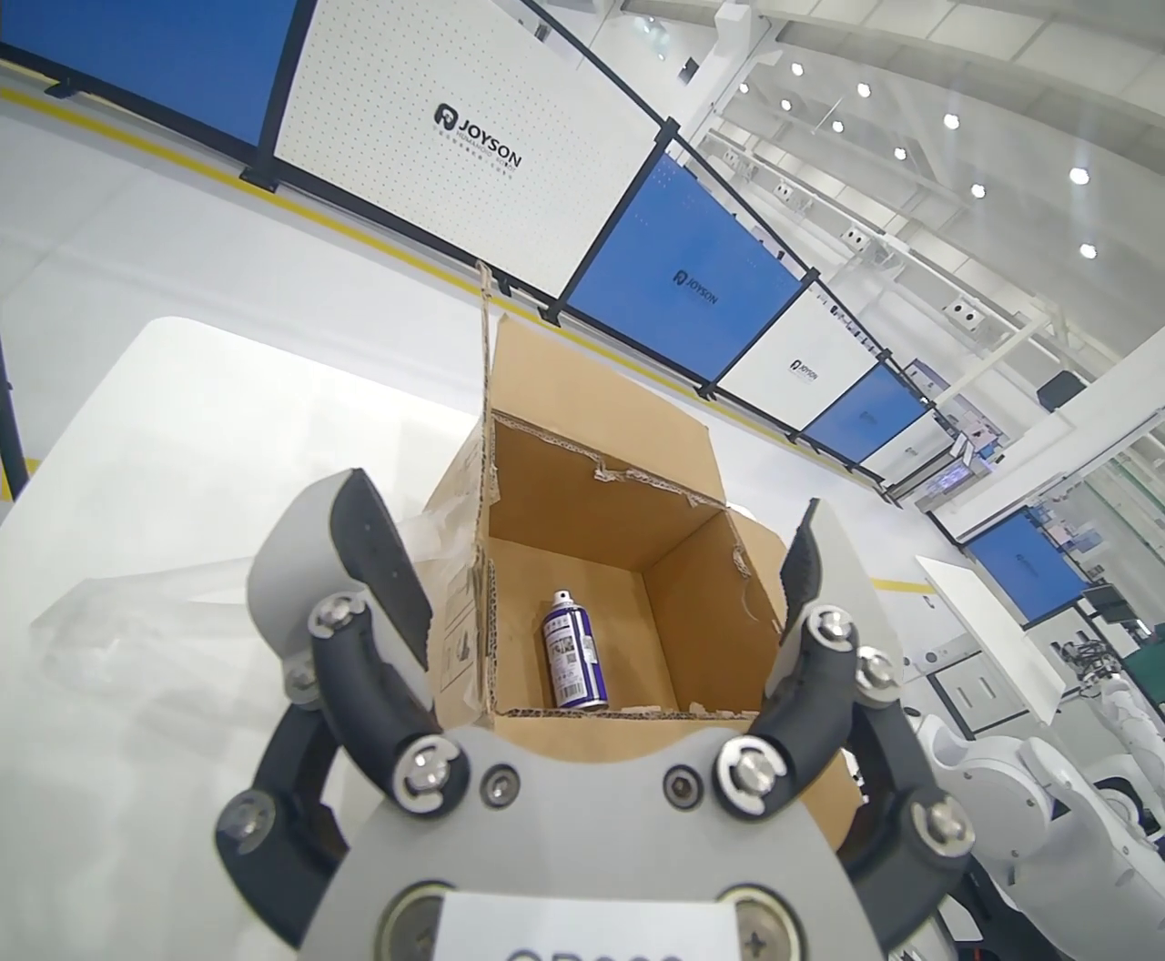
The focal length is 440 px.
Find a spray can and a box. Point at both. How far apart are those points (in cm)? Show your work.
Spray can: pixel (575, 647), depth ≈ 38.8 cm
Box: pixel (582, 408), depth ≈ 42.6 cm
Offset in the image plane ≈ 22.1 cm
Depth offset = 42.6 - 38.8 = 3.8 cm
Total distance = √(offset in the image plane² + depth offset²) = √(22.1² + 3.8²) = 22.4 cm
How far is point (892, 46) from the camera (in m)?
5.273
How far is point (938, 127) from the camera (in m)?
5.617
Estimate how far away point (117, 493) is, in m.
0.300
